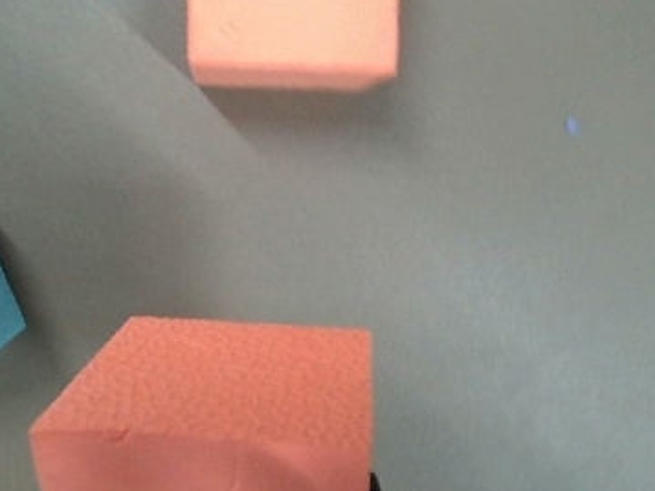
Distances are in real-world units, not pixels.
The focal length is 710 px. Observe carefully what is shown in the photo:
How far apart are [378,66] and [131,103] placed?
10.2 cm

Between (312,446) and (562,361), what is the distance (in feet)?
0.679

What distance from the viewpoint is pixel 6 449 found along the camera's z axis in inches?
10.78

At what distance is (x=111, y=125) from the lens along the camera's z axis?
0.865ft

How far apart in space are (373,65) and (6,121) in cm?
14.1

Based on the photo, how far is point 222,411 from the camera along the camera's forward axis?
0.130m

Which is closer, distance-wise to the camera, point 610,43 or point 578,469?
point 610,43

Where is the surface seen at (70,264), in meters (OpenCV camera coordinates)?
(-0.100, 0.007, 0.268)

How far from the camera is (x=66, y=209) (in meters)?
0.265

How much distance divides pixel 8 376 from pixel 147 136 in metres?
0.110

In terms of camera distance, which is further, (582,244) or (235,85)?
(582,244)

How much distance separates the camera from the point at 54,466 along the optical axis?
0.398 ft

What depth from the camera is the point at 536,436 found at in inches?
11.93

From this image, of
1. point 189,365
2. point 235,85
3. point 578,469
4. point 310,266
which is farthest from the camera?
point 578,469

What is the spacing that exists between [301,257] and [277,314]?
0.025m

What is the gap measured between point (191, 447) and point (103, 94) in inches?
7.09

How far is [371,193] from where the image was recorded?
28.0 centimetres

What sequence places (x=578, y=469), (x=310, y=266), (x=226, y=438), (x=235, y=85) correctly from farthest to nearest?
(x=578, y=469)
(x=310, y=266)
(x=235, y=85)
(x=226, y=438)

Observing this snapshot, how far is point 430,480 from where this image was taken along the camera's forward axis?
29.9cm

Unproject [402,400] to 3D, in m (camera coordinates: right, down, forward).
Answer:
(0.030, 0.063, 0.293)

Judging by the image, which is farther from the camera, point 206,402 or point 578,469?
point 578,469

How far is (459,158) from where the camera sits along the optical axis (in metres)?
0.283

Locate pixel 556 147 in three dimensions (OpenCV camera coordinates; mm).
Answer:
(89, -38, 288)
